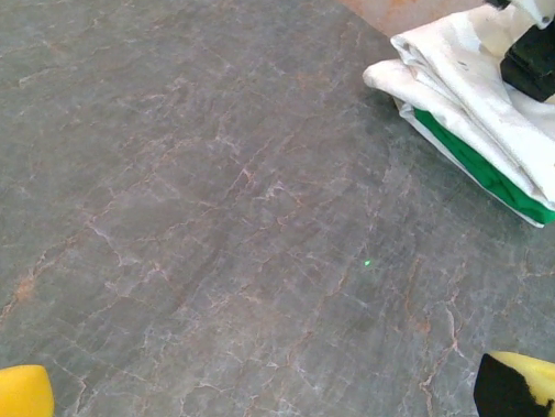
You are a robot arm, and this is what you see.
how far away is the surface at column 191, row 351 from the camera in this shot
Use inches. 10.7
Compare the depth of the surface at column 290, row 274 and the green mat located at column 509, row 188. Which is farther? green mat located at column 509, row 188
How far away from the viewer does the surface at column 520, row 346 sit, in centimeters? 35.1
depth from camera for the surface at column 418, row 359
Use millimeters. 316
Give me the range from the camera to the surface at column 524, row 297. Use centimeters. 38.5
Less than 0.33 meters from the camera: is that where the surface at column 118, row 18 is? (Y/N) N
